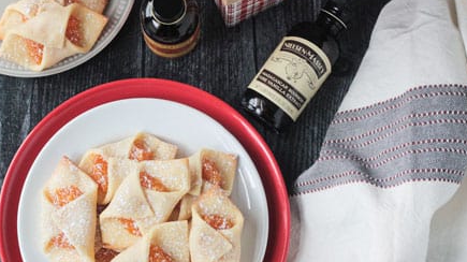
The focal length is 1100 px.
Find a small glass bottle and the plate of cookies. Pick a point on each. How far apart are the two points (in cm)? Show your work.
Small glass bottle: at (295, 70), depth ~ 82.0 cm
Plate of cookies: at (144, 224), depth ~ 80.8 cm
Difference in the image plane ~ 16.1 cm
Depth difference = 82.0 - 80.8 = 1.2 cm
Total distance = sqrt(difference in the image plane**2 + depth difference**2) = sqrt(16.1**2 + 1.2**2) = 16.1 cm
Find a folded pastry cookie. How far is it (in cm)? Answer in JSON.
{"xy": [70, 221], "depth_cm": 80.5}
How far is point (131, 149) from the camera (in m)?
0.829
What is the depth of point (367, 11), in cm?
87.3
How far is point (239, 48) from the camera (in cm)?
87.5
